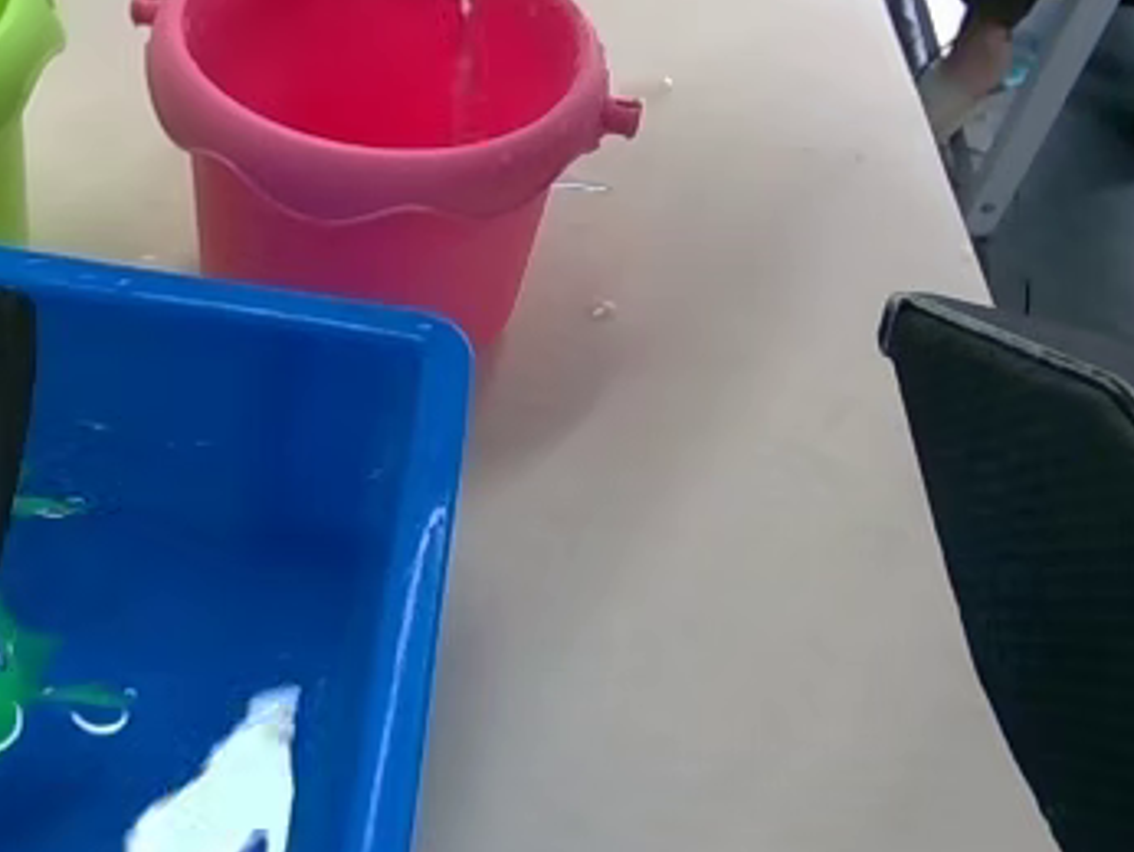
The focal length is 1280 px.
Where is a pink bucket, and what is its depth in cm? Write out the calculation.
Location: (358, 172)
Edges: (150, 56), (564, 168)
Size in the image = sqrt((564 - 150)^2 + (168 - 56)^2) = 429 px
Physical size: about 10.3 cm
Distance from the camera = focal length * physical size / size in the image = 1280 * 10.3 / 429 = 30.7 cm
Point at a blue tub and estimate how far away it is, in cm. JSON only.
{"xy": [208, 653], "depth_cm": 27.2}
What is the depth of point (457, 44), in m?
0.361
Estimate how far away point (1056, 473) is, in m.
0.077
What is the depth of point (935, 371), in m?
0.095
